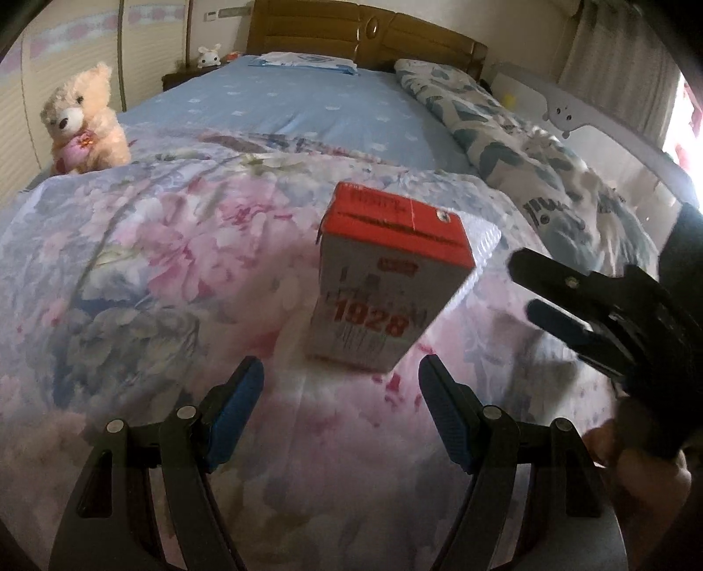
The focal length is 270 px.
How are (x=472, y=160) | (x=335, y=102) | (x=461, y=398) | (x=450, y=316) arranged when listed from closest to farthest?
(x=461, y=398), (x=450, y=316), (x=472, y=160), (x=335, y=102)

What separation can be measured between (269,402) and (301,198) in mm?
162

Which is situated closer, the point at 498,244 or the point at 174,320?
the point at 174,320

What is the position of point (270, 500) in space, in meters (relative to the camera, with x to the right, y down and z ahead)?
(-0.029, 0.091, 0.088)

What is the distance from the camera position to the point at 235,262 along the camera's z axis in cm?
16.5

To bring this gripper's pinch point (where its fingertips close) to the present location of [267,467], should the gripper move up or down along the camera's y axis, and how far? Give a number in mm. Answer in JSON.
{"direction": "down", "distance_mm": 44}

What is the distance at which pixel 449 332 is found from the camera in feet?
0.51

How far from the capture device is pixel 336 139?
0.50 metres

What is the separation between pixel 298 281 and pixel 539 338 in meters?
0.18

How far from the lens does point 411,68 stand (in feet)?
4.07

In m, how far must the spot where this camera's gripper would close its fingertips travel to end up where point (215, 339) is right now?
0.07

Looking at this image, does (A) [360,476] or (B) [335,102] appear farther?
(B) [335,102]

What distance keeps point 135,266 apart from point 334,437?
166 mm

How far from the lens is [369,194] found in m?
0.09

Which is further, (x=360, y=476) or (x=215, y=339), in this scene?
(x=215, y=339)

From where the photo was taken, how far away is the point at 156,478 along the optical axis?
80mm

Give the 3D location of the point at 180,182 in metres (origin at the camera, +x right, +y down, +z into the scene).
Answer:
(-0.151, -0.101, 0.212)

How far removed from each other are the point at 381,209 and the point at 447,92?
126.0cm

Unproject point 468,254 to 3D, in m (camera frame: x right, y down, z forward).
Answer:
(0.040, -0.010, 0.077)

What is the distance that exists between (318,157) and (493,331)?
236 mm

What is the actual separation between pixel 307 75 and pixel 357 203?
1359 mm

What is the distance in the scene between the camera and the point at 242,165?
239mm

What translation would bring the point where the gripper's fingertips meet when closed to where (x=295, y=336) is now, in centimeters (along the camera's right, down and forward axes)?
(-2.3, -1.0, 1.0)

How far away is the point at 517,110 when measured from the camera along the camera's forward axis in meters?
1.09

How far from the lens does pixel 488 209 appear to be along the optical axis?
26.3 cm

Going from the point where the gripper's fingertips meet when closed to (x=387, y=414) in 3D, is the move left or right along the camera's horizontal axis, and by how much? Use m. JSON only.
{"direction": "right", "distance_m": 0.024}

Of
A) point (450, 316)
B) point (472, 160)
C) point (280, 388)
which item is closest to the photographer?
point (280, 388)
